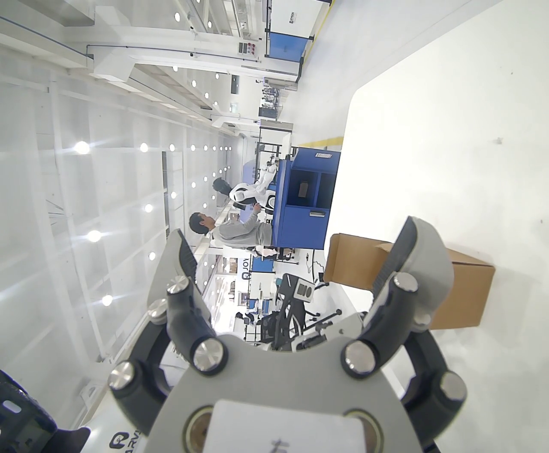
i need the depth for pixel column 159, row 68
About 444 cm
Pixel column 311, row 161 is how far from the camera?
About 121 cm
Of the two, pixel column 343, row 56 and pixel column 427, row 19, which one is farther back?
Pixel column 343, row 56
Kindly provide the distance between pixel column 311, row 161 and pixel column 343, row 56.
About 274 cm
What's the distance to pixel column 187, row 346 from the camera position?
About 6 cm
